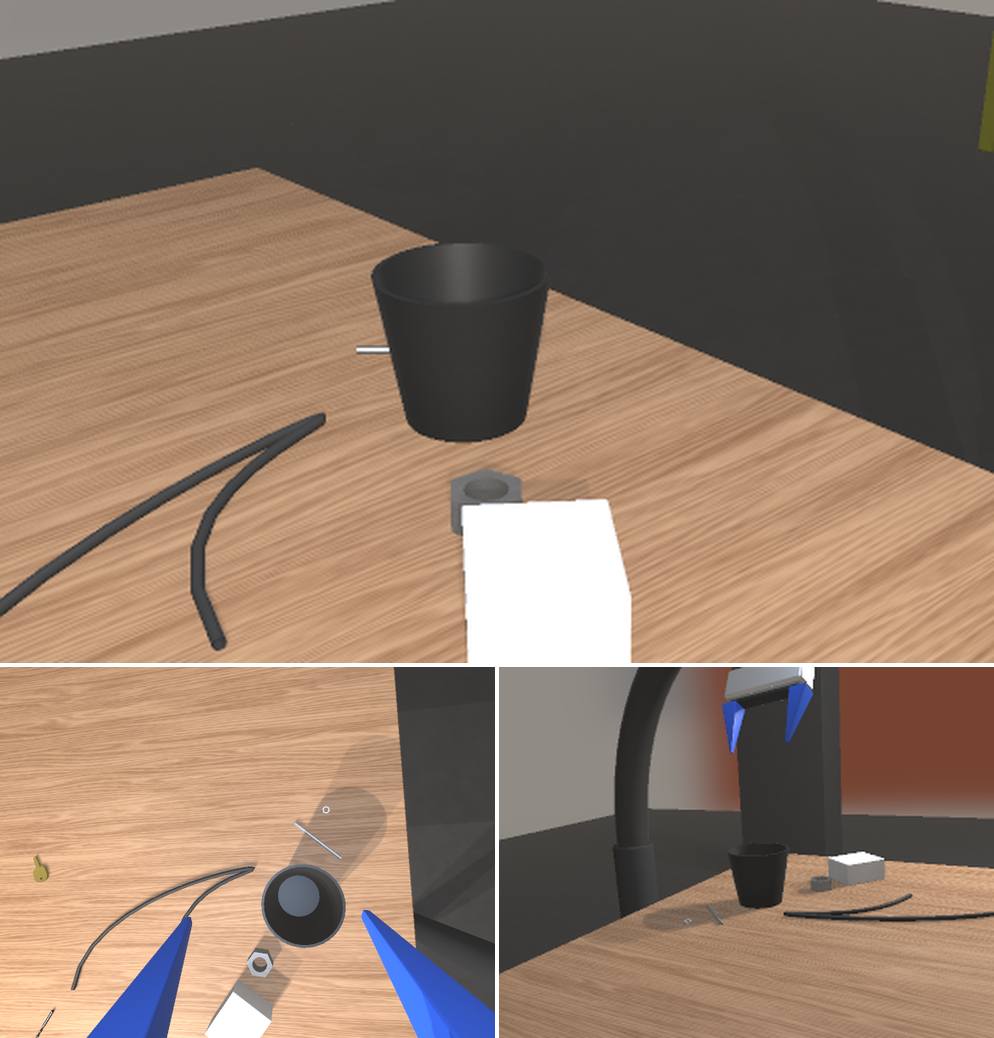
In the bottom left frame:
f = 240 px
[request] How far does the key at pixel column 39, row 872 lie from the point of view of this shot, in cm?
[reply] I'd estimate 40.5cm.
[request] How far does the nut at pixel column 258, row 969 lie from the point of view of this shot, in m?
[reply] It's about 0.335m away.
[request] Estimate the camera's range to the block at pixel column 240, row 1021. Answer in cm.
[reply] About 31.0cm.
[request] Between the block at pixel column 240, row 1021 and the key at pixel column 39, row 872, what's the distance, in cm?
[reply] Just about 40.0cm.
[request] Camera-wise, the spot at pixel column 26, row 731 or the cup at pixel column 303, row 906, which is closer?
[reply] The cup at pixel column 303, row 906, it seems.
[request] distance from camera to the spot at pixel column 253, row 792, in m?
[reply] About 0.356m from the camera.
